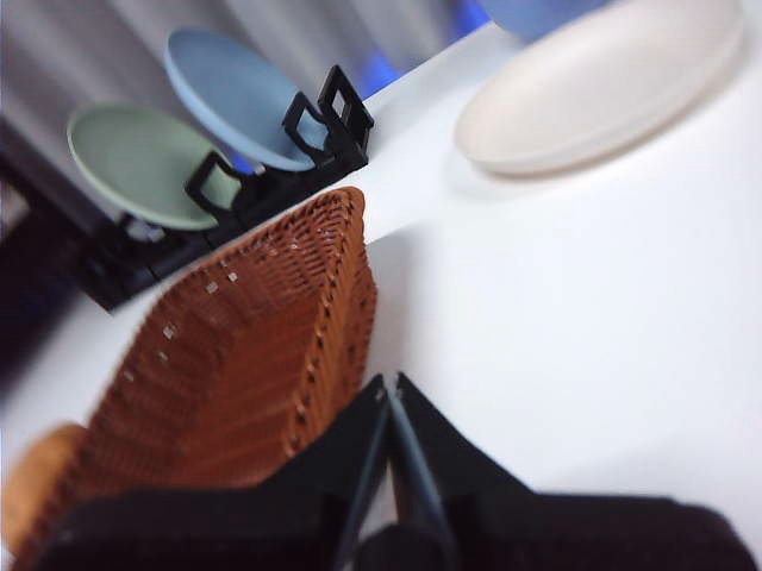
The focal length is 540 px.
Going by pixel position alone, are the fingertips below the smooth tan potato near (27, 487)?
No.

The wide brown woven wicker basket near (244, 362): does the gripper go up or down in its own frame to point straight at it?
Down.

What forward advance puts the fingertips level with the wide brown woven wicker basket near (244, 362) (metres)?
0.249 metres.

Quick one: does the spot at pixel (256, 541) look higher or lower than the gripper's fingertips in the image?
Lower.

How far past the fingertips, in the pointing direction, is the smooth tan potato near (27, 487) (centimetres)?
14.2 centimetres.

